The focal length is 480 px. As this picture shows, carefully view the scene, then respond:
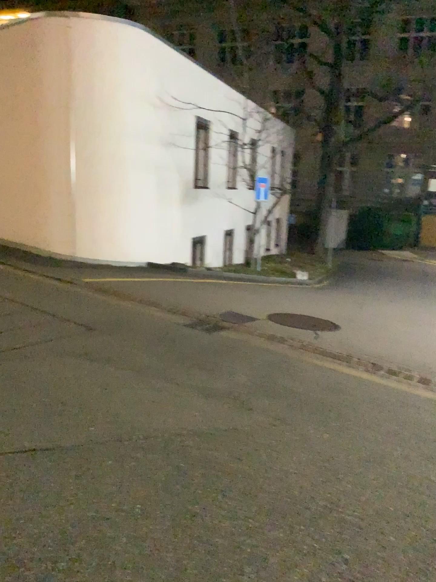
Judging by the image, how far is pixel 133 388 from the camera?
12.9 ft

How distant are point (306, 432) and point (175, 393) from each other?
1101 mm

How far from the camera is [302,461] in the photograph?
3.05 metres

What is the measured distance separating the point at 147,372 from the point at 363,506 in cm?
221

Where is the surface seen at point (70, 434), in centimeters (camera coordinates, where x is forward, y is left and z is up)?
(312, 95, -97)

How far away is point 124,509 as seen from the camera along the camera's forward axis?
2461 mm

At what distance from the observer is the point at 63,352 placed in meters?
4.58

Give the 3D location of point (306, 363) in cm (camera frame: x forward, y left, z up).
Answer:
(485, -90, -79)

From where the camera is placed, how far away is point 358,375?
464 cm

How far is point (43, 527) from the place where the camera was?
2.29 m

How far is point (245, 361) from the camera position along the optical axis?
15.7 feet

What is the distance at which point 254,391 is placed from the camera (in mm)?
4086

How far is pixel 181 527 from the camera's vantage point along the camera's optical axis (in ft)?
7.77

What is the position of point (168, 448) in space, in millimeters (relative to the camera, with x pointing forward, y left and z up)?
(3068, 311, -1035)

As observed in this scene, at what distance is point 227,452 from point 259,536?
0.76 metres

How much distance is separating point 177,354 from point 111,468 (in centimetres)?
207

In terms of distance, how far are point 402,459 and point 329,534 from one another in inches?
39.7

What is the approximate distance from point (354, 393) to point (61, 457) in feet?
8.21
